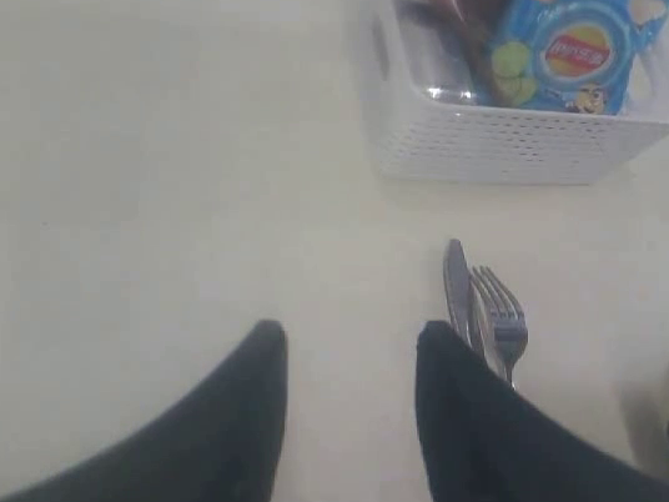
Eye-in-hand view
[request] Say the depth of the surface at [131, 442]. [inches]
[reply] It's 2.9 in away.
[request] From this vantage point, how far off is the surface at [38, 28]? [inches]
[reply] It's about 16.3 in away.
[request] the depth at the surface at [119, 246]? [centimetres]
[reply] Its depth is about 35.7 cm.
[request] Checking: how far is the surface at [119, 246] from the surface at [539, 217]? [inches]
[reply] About 11.6 in.
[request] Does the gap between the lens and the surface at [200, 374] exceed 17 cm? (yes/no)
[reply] Yes.
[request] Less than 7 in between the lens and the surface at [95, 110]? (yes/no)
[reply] No.
